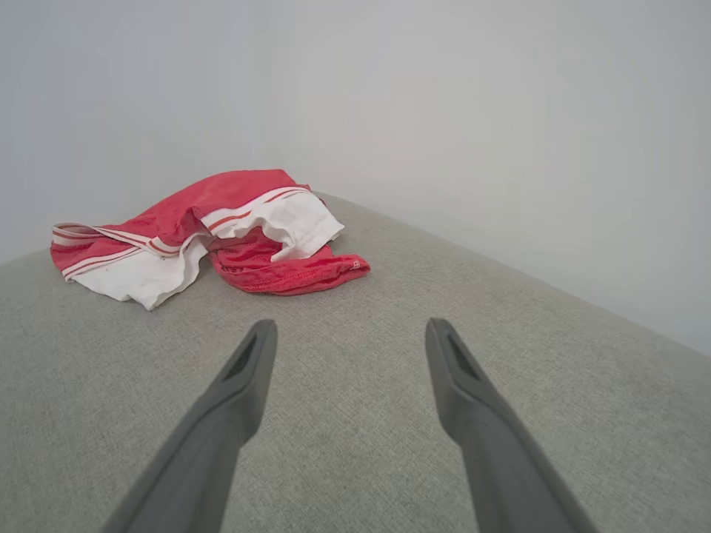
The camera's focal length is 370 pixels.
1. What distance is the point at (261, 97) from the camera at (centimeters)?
It's 86.8 centimeters away.
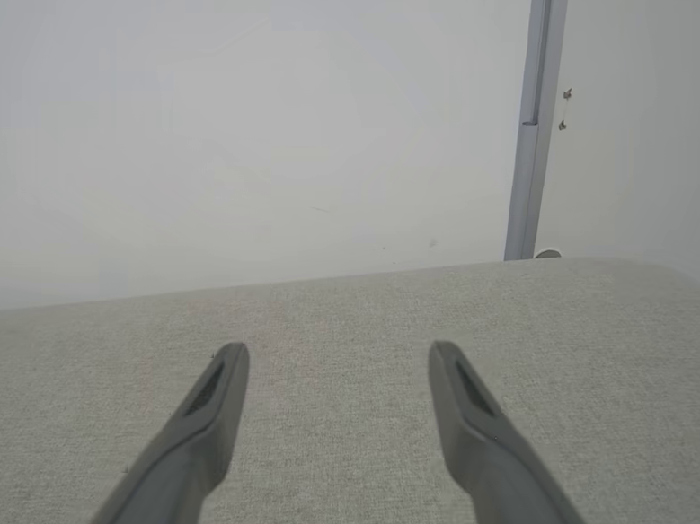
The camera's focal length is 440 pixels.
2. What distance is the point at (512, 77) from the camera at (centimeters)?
It's 50.0 centimeters away.
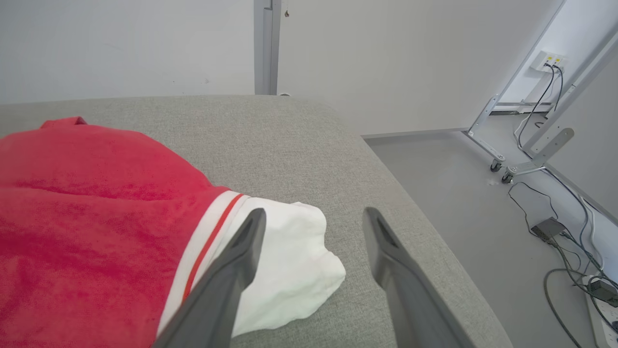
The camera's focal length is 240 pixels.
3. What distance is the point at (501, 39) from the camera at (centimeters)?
It's 70.4 centimeters away.
